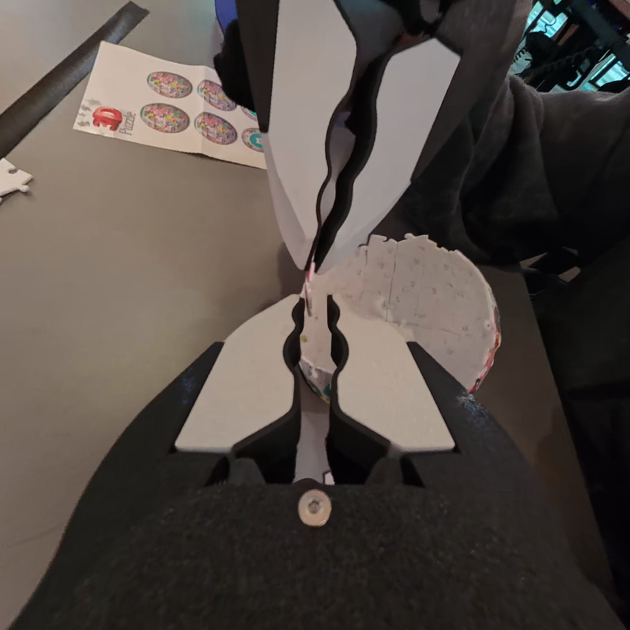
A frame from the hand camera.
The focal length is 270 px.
The estimated depth of point (279,262) from the camera is 27 centimetres.
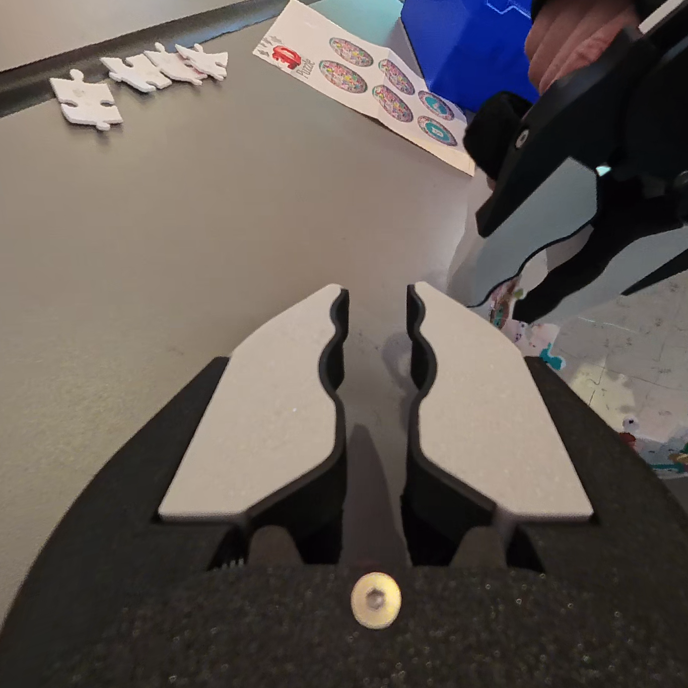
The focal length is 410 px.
The estimated depth of point (6,23) from the camera is 22 centimetres.
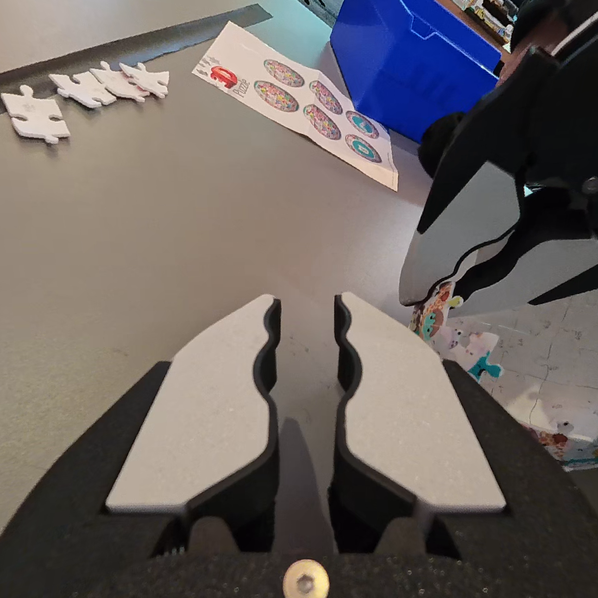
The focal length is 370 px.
The estimated depth of point (12,151) from the camera is 20 centimetres.
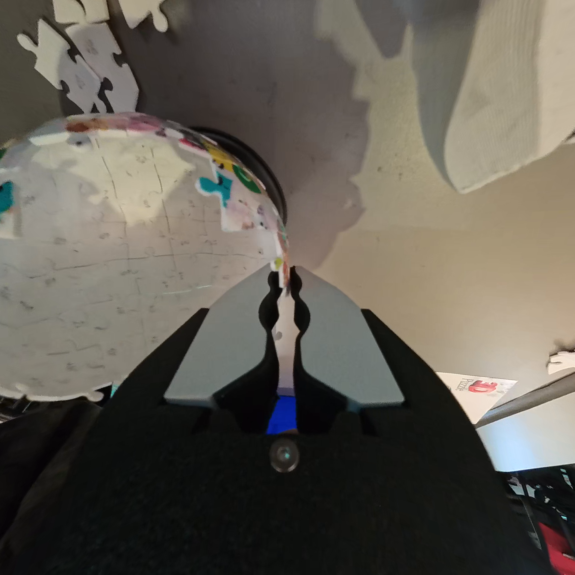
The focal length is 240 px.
The estimated depth of point (406,17) from the camera is 9 centimetres.
